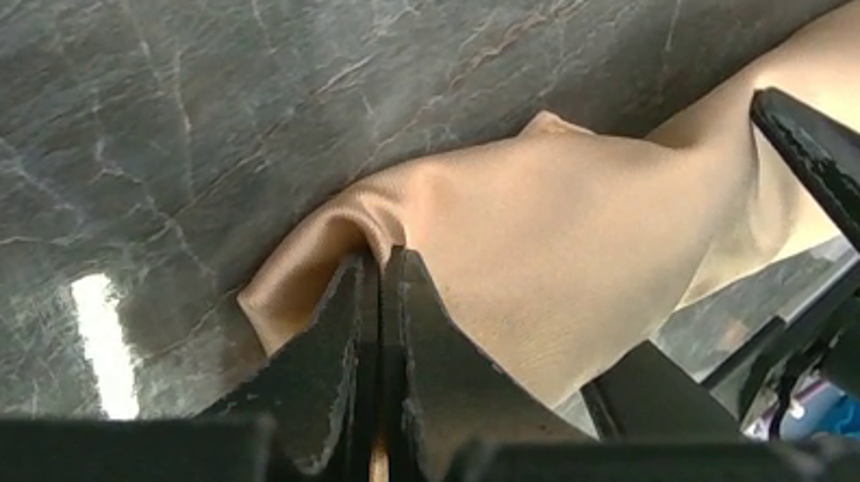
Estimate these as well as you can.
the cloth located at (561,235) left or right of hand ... Right.
